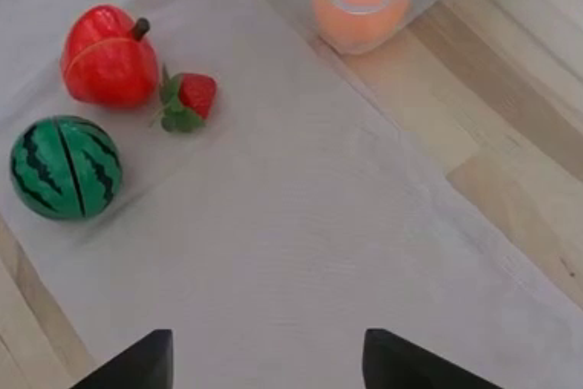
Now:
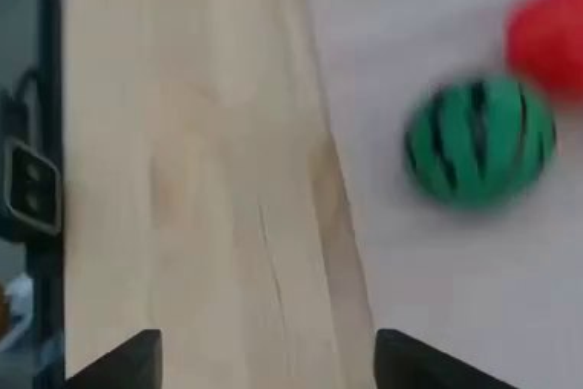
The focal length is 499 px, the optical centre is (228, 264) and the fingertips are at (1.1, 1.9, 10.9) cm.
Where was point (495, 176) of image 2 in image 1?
[68, 191]
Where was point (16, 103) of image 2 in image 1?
out of view
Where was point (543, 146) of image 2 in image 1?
[93, 157]
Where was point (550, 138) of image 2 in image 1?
[99, 148]
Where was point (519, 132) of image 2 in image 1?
[65, 155]
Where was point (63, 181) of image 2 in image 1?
out of view
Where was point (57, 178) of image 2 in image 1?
out of view
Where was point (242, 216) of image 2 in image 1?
out of view
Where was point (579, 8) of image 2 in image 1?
[84, 49]
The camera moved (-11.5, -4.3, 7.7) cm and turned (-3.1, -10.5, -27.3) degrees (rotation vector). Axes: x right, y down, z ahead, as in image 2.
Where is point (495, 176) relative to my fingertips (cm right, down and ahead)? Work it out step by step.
In image 1: (68, 191)
Lens distortion: small
Corrected for the turn = (68, 191) rotated by (3.1, 10.5, 27.3) degrees = (215, 124)
Parallax in x = 215 − 495 = -280 px
Pixels from centre = 215 − 228 = -13 px
Depth = (focal length × move right − pixels from centre × move ahead) ÷ parallax = (499 × (-11.5) − (-13) × 7.7) ÷ (-280) = (-5738.5 − (-100.1)) ÷ (-280) = -5638.4 ÷ (-280) = 20.1 cm
Right of the camera = (x − centre x) × depth ÷ focal length = (495 − 228) × 20.1 ÷ 499 = 10.8 cm
Down from the camera = (y − centre y) × depth ÷ focal length = (176 − 264) × 20.1 ÷ 499 = -3.5 cm
Offset = (right, down, depth) − fingertips = (10.8, -3.5, 20.1) − (1.1, 1.9, 10.9) = (9.7, -5.4, 9.2) cm
Between the fingers? no
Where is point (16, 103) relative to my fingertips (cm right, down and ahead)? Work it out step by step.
In image 1: out of view, so can't triangulate
Depth ≈ 30.2 cm
Right of the camera ≈ -13.0 cm
Down from the camera ≈ -9.8 cm
Offset = (right, down, depth) − fingertips = (-13.0, -9.8, 30.2) − (1.1, 1.9, 10.9) = (-14.1, -11.7, 19.3) cm
Between the fingers? no
